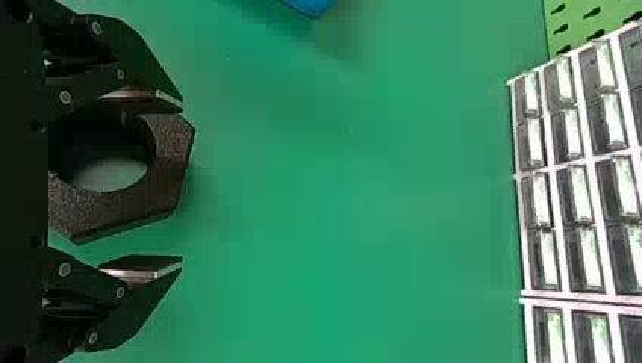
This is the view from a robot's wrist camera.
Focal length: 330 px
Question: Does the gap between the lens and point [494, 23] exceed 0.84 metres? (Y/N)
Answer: N

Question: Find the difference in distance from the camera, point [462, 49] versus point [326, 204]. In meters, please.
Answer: By about 0.174 metres.

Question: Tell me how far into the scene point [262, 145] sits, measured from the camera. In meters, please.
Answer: 0.274 metres or so.

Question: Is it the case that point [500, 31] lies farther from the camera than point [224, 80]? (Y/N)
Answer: Y

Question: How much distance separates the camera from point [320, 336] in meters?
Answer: 0.267 metres or so.

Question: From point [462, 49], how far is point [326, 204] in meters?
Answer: Close to 0.341 metres.

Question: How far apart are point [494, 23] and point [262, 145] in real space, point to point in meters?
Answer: About 0.488 metres apart.

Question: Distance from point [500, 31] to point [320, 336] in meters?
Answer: They're about 0.559 metres apart.

